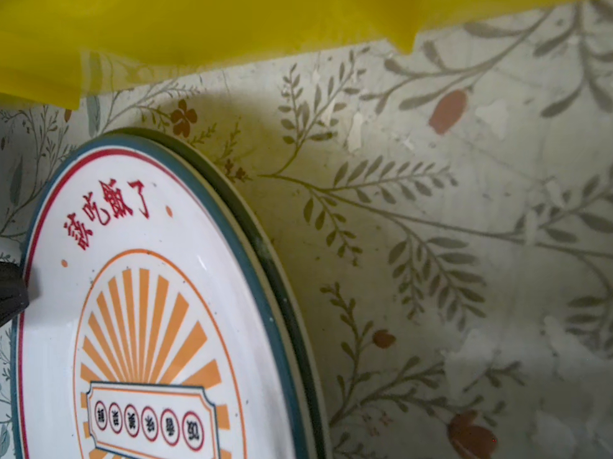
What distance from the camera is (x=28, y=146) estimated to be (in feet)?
0.789

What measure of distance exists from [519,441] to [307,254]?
75 mm

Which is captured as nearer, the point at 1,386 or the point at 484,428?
the point at 484,428

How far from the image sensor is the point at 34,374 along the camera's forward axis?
19.8 cm

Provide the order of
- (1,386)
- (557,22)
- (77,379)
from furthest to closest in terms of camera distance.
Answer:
(1,386) → (77,379) → (557,22)

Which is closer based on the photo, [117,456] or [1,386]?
[117,456]

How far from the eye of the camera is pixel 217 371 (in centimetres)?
13.4

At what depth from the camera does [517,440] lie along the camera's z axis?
0.103 meters

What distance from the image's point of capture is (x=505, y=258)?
106mm

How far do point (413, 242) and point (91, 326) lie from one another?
5.67 inches

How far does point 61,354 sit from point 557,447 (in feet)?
0.660

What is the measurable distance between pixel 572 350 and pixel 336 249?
0.210 feet

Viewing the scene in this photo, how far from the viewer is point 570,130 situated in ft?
0.330

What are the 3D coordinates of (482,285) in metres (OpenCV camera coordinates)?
(0.044, 0.014, 0.109)

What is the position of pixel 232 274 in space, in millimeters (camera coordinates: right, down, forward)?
(-21, 12, 112)

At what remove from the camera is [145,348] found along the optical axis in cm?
15.6

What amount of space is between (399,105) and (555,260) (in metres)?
0.054

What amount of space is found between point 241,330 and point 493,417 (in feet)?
0.228

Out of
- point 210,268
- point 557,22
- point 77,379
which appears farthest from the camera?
point 77,379

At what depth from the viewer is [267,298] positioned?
0.340 ft

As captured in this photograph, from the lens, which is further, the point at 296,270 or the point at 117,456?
the point at 117,456

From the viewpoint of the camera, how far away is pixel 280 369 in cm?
9.9

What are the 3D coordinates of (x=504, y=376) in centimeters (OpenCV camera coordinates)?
(4.9, 3.5, 10.6)
